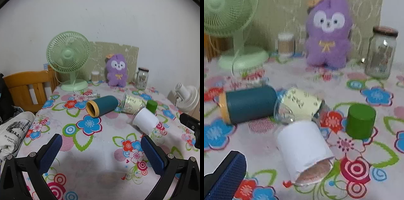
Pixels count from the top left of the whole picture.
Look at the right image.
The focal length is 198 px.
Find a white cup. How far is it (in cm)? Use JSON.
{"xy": [305, 150], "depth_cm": 23.5}
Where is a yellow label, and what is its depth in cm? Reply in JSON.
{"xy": [298, 106], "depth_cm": 31.6}
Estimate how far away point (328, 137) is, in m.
0.34
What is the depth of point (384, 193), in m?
0.25
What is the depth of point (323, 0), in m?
0.56
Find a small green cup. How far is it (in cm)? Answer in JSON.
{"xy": [360, 119], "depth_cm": 32.0}
